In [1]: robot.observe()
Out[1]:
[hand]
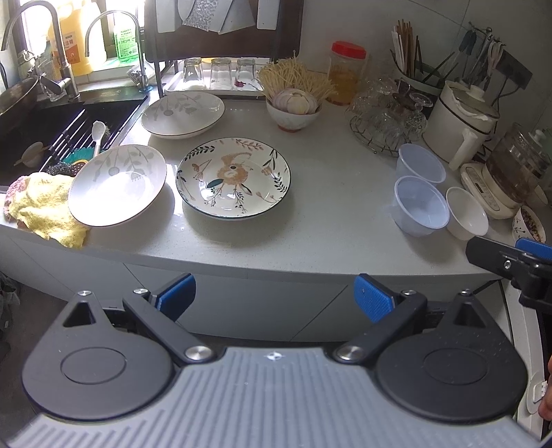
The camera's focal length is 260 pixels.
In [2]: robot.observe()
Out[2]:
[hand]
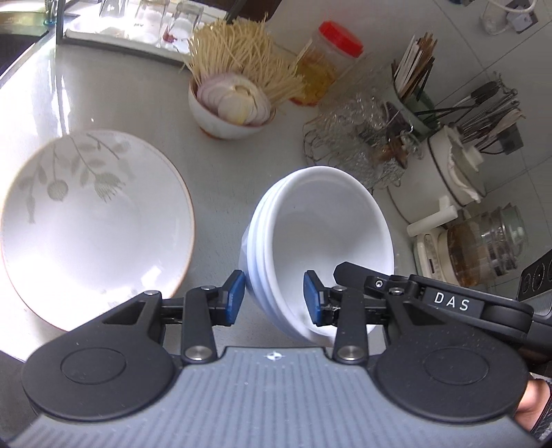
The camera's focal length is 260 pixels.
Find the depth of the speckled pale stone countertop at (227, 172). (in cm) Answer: 32.4cm.
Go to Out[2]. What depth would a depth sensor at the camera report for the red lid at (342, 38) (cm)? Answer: 35.7cm from the camera.
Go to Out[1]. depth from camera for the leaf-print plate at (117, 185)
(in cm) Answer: Roughly 39.1cm.
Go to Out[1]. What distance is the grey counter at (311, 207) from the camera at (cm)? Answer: I'd say 41.8cm.
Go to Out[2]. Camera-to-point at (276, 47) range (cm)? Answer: It's 45.3cm away.
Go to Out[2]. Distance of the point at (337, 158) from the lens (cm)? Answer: The point at (337, 158) sits about 36.8cm away.
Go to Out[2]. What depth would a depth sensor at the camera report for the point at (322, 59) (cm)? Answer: Around 39.6cm.
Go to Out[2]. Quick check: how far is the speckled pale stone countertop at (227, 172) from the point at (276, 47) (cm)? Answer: About 32.7cm.
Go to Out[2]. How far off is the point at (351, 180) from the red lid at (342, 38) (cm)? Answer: Best guess: 33.7cm.
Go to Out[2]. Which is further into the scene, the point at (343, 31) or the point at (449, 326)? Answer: the point at (343, 31)
